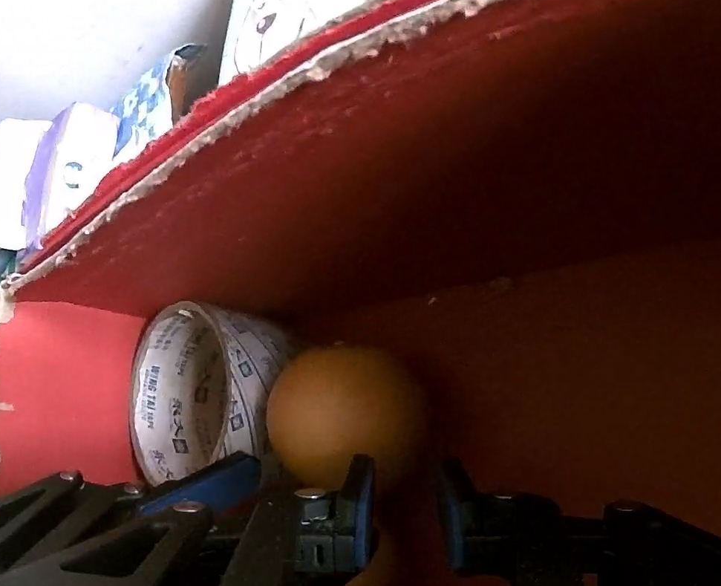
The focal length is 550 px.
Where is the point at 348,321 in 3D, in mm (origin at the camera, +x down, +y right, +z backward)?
(11, -5, -218)

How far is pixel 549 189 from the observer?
0.388 ft

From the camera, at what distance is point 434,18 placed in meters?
0.070

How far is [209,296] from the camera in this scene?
201 millimetres

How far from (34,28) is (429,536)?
1.952 ft

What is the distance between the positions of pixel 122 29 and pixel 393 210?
51.1 centimetres

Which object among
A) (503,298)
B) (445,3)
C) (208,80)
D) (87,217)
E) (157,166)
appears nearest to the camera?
(445,3)

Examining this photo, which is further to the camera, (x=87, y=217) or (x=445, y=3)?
(x=87, y=217)

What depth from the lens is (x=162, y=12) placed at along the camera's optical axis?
0.478 m

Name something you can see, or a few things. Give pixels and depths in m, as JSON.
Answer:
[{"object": "gourd", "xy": [344, 416], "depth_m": 0.157}]

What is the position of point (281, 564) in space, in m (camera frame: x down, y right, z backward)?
(0.037, -0.011, -0.068)

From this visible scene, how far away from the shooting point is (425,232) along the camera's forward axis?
5.69 inches

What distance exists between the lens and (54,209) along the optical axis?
42.0 centimetres

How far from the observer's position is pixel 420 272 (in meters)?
0.177

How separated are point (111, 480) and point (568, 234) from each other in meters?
0.198

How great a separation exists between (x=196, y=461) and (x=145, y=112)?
0.330 metres

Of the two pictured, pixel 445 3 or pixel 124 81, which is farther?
pixel 124 81

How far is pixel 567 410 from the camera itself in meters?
0.158
